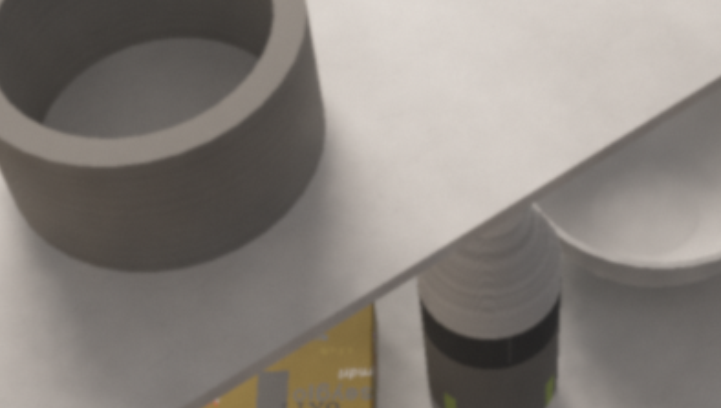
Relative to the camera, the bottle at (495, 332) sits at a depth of 22.0 in.
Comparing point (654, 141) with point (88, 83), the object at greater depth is point (654, 141).
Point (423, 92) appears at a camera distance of 17.1 in.
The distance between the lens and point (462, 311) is 21.7 in.
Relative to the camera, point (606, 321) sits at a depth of 26.3 in.
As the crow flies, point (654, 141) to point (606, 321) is 3.8 in.
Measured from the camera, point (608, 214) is 27.4 in away.
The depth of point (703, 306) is 26.3 in.
